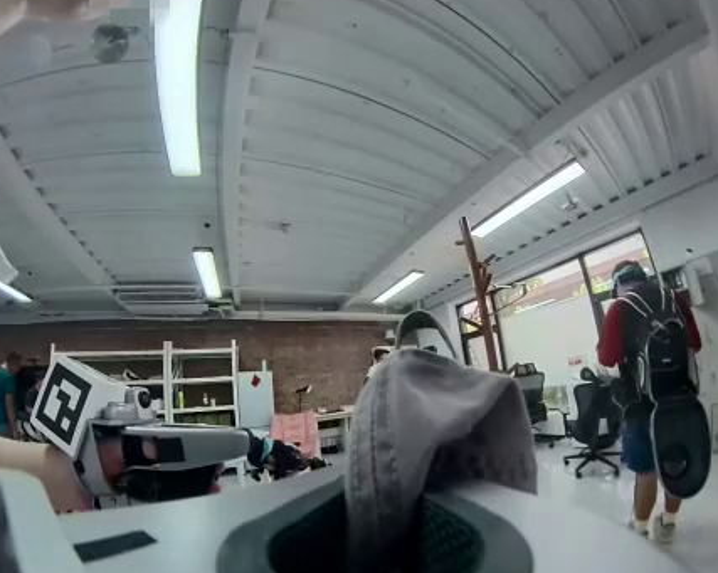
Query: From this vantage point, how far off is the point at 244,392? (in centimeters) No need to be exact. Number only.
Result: 341
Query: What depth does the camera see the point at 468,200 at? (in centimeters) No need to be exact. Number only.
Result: 223
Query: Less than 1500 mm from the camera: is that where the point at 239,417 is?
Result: No.
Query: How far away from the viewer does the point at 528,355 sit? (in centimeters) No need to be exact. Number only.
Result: 342
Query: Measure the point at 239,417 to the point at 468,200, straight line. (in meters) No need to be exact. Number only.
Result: 3.97
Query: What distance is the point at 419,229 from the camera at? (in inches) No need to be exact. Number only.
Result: 112
